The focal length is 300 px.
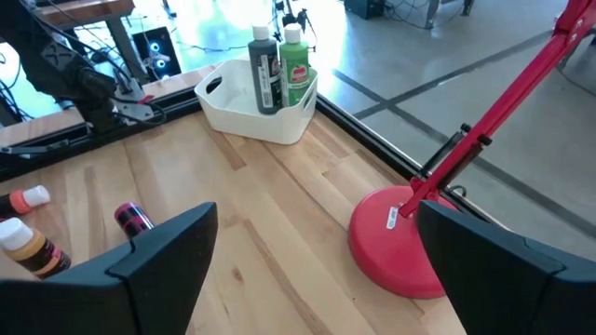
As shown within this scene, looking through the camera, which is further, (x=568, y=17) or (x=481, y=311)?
(x=568, y=17)

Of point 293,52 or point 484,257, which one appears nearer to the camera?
point 484,257

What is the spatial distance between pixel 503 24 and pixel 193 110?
3.369m

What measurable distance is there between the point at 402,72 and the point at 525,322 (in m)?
2.548

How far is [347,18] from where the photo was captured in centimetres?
327.0

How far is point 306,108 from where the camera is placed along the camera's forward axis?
51.8 centimetres

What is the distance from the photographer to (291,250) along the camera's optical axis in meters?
0.380

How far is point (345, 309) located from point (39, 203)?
463mm

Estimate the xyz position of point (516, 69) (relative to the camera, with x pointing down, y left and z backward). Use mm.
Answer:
(-726, -1674, -2277)

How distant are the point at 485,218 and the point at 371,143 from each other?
0.641 ft

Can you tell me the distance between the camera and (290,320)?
320mm

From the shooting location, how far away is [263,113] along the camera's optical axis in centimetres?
58.4

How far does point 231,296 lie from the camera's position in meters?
0.342

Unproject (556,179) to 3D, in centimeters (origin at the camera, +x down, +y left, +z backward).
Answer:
(7.3, -131.1, -150.7)

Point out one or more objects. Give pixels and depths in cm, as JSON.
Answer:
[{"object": "black bottle", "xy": [264, 64], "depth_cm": 51.6}, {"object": "green bottle", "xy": [295, 63], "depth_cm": 49.6}]

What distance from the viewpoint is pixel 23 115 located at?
1375 mm

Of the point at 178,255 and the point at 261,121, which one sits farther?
the point at 261,121

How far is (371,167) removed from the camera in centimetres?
47.5
